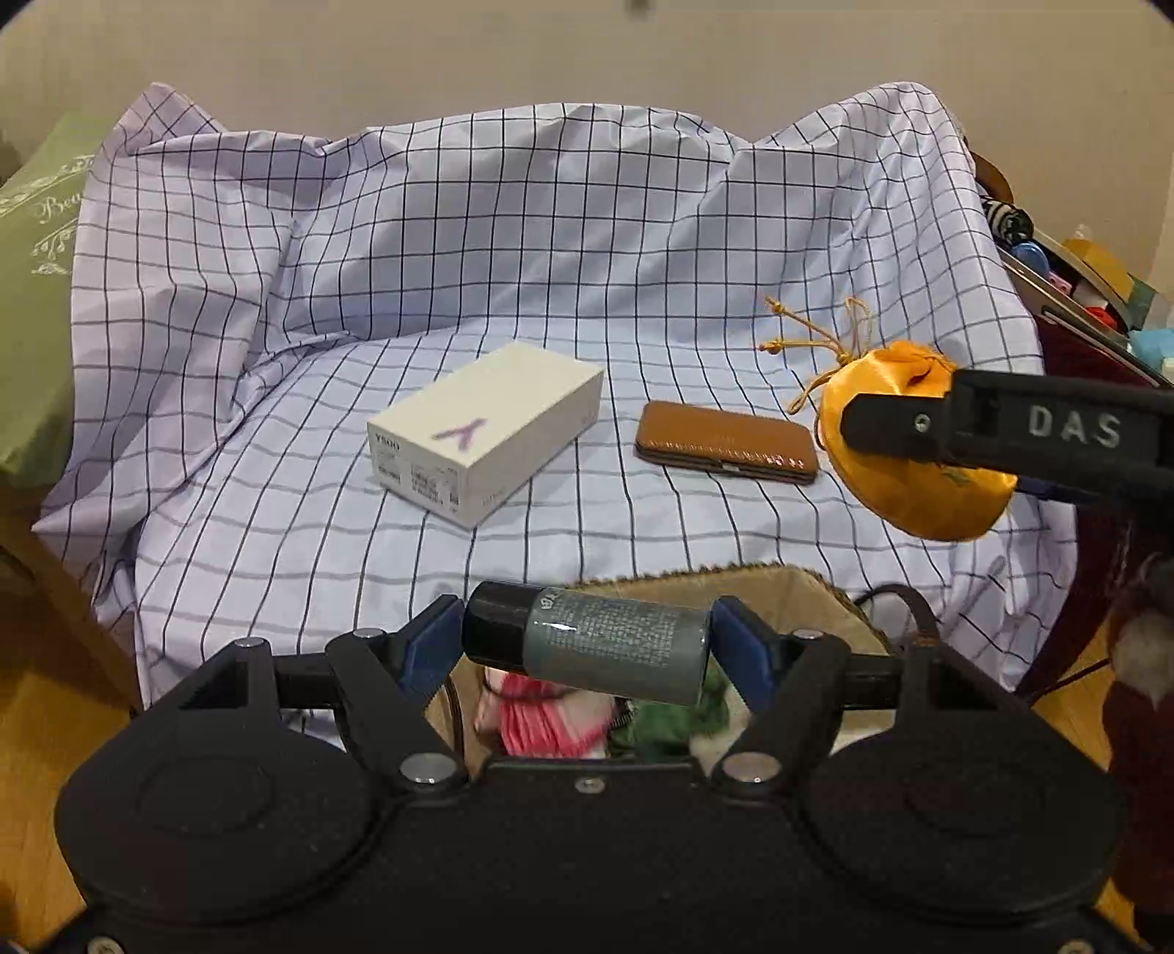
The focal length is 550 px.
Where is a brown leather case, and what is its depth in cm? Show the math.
Location: (726, 440)
Opposite edges: (638, 429), (817, 456)
Apparent span = √((817 - 638)² + (456 - 429)²) = 181 px
Real span ≈ 15.5 cm
Depth = focal length · real span / apparent span = 550 · 15.5 / 181 = 47.1 cm
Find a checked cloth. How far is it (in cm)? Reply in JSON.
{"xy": [513, 242], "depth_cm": 59.0}
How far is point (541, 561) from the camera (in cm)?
33.8
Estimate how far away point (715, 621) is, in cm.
13.3
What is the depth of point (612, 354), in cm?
60.3
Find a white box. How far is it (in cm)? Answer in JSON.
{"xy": [489, 429], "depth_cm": 36.1}
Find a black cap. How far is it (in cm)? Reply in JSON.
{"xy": [499, 625], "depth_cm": 13.6}
